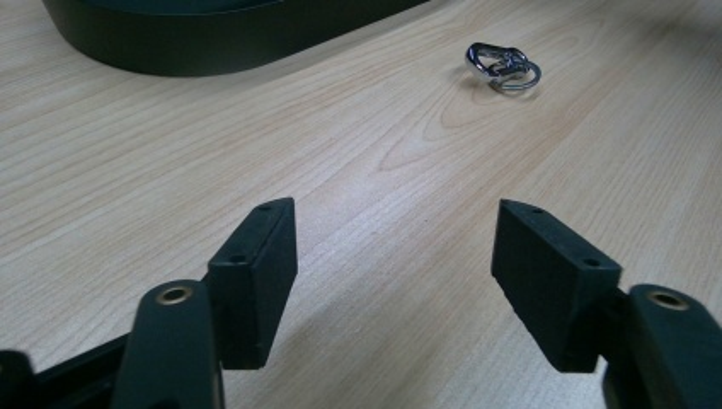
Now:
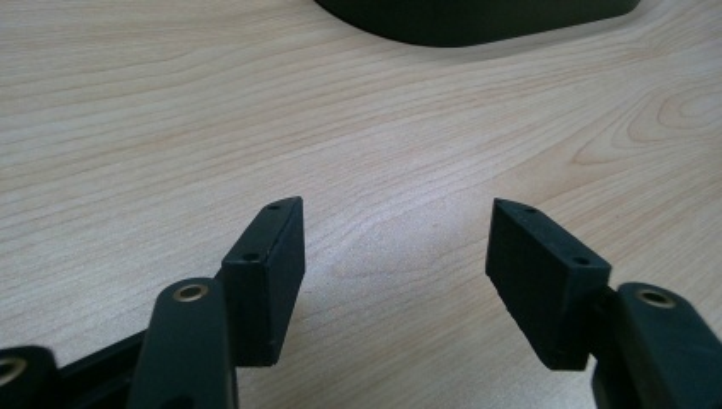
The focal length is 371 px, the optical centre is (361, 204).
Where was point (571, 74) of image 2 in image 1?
[381, 70]
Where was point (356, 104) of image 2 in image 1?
[118, 165]
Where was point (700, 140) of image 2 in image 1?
[515, 111]
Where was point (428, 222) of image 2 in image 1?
hidden
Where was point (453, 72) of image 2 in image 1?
[245, 98]
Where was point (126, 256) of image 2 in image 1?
out of view
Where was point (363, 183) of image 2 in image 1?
[116, 264]
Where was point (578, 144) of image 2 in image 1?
[385, 147]
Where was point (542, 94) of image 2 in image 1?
[348, 100]
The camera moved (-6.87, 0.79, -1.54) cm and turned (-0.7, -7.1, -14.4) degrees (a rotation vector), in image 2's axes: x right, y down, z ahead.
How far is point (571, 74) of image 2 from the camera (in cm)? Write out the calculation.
Match in image 1: (381, 70)
Lens distortion: small
With the camera's turn undone = (381, 70) rotated by (0.7, 7.1, 14.4) degrees = (462, 77)
Shift in x = 462 − 571 = -109 px
Pixels from centre = 462 − 361 = 101 px
Depth = (focal length × move right − pixels from centre × move ahead) ÷ shift = (371 × (-6.87) − 101 × (-1.54)) ÷ (-109) = (-2548.77 − (-155.54)) ÷ (-109) = -2393.23 ÷ (-109) = 22.0 cm
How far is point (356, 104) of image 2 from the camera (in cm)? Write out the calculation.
Match in image 1: (118, 165)
Lens distortion: small
With the camera's turn undone = (118, 165) rotated by (0.7, 7.1, 14.4) degrees = (194, 113)
Shift in x = 194 − 356 = -162 px
Pixels from centre = 194 − 361 = -167 px
Depth = (focal length × move right − pixels from centre × move ahead) ÷ shift = (371 × (-6.87) − (-167) × (-1.54)) ÷ (-162) = (-2548.77 − 257.18) ÷ (-162) = -2805.95 ÷ (-162) = 17.3 cm
